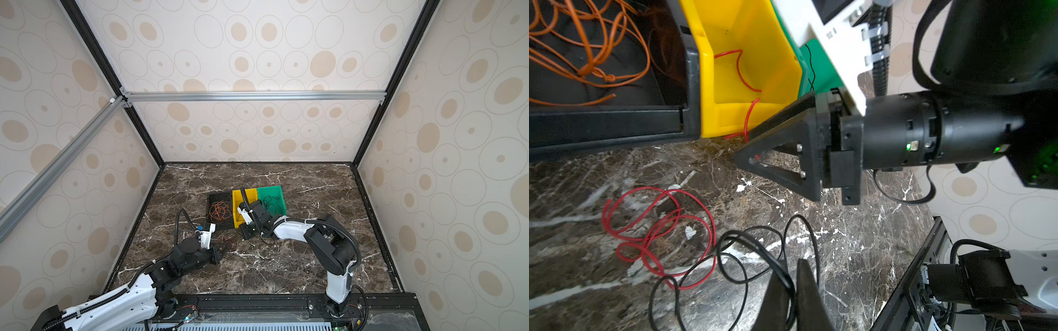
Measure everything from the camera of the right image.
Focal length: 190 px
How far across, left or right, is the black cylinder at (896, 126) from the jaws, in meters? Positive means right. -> 0.076
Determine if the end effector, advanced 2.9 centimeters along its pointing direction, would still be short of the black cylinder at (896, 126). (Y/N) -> Y
